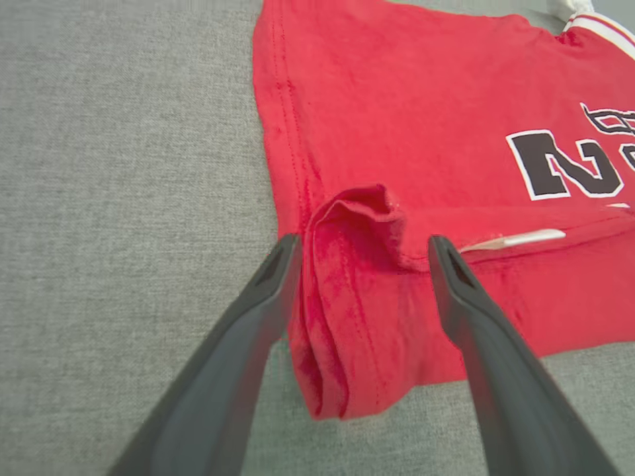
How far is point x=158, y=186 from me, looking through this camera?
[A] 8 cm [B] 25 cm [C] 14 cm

[C] 14 cm

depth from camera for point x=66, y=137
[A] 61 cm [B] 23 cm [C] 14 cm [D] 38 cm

[C] 14 cm

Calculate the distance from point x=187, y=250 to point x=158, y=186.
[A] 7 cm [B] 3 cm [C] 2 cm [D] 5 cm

[B] 3 cm

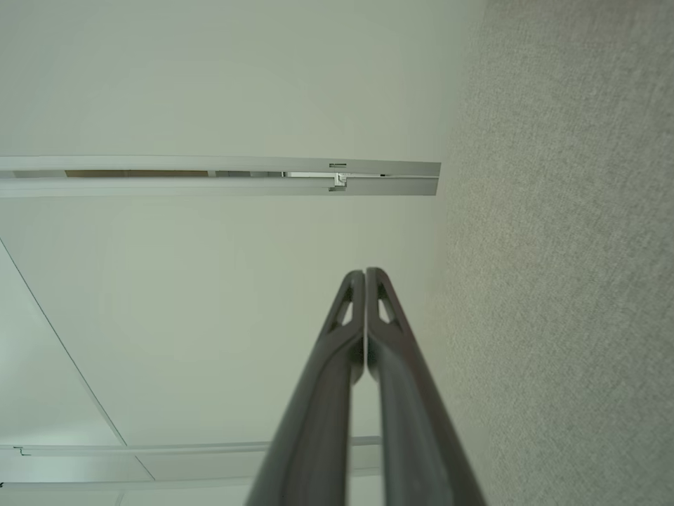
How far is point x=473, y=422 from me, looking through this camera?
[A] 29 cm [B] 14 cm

[A] 29 cm

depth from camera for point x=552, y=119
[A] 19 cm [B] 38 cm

[A] 19 cm

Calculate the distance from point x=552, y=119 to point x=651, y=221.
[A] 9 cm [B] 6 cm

[A] 9 cm

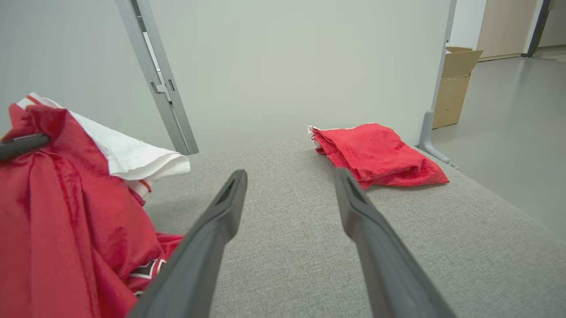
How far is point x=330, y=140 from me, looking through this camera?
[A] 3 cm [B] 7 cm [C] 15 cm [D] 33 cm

[D] 33 cm

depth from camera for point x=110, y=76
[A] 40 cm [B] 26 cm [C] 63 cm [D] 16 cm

[C] 63 cm

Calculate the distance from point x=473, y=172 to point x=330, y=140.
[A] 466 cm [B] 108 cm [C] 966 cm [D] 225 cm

[B] 108 cm

